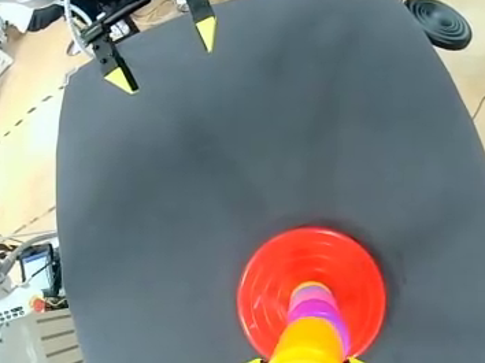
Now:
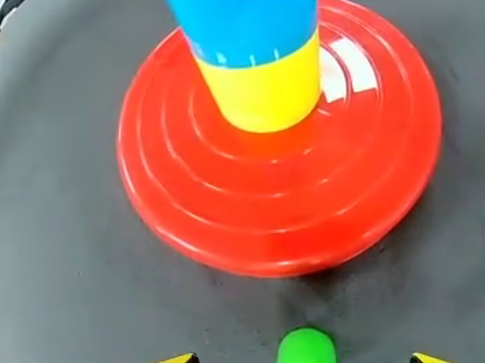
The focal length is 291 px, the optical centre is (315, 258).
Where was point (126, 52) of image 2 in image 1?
[229, 234]
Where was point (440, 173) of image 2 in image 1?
[383, 339]
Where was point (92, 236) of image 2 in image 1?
[220, 344]
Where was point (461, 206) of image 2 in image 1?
[390, 353]
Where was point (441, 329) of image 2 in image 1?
out of view
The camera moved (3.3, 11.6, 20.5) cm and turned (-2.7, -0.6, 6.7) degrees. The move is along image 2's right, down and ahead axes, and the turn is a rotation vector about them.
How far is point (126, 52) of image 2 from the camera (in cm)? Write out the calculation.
In image 1: (229, 234)
Lens distortion: too large to triangulate
Depth ~ 13.5 cm
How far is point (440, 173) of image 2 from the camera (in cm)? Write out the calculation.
In image 1: (383, 339)
Lens distortion: too large to triangulate
Depth ~ 13.5 cm
